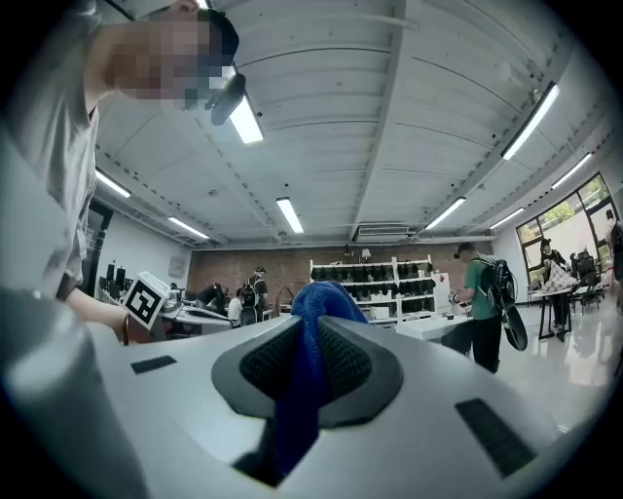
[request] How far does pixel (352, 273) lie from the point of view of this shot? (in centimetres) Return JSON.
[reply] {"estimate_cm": 344.7}
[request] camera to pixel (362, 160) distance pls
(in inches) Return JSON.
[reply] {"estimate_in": 72.6}
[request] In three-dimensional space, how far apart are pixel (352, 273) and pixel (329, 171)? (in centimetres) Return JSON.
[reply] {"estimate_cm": 238.3}
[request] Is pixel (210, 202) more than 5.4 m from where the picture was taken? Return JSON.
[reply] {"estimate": false}
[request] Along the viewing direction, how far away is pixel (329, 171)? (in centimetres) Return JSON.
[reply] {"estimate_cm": 207.2}
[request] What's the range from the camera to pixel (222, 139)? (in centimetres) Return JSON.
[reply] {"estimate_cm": 143.8}
